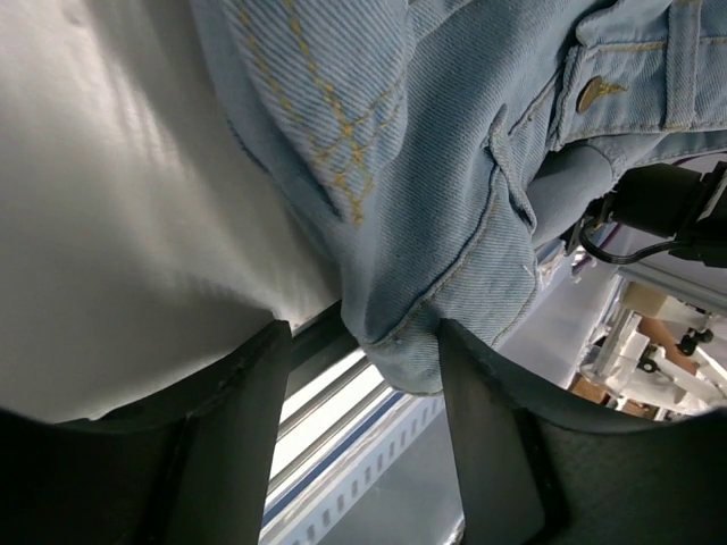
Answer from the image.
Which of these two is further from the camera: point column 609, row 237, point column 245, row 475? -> Point column 609, row 237 is further away.
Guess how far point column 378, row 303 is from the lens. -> It's roughly 5.5 inches from the lens.
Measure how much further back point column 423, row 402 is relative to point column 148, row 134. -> by 7.5 inches
